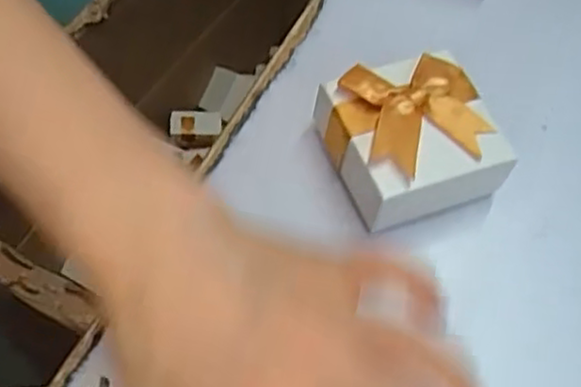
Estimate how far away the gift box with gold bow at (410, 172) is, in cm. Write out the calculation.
Opposite edges: (358, 63), (438, 213)
Real size ≈ 8.1 cm
Size in pixels = √((438 − 358)² + (213 − 63)²) = 170 px
Focal length ≈ 700 px
Depth = focal length × real size / size in pixels = 700 × 8.1 / 170 = 33.4 cm
